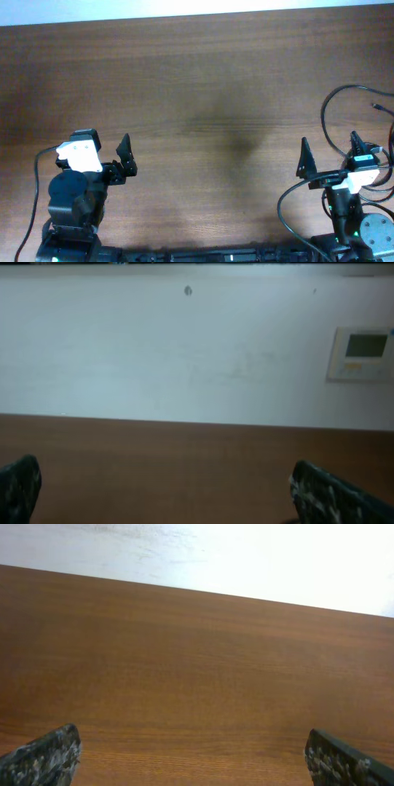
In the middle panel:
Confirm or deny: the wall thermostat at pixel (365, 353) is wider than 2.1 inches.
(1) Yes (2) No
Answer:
(1) Yes
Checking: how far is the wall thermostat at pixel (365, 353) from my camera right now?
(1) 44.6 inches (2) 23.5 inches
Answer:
(2) 23.5 inches
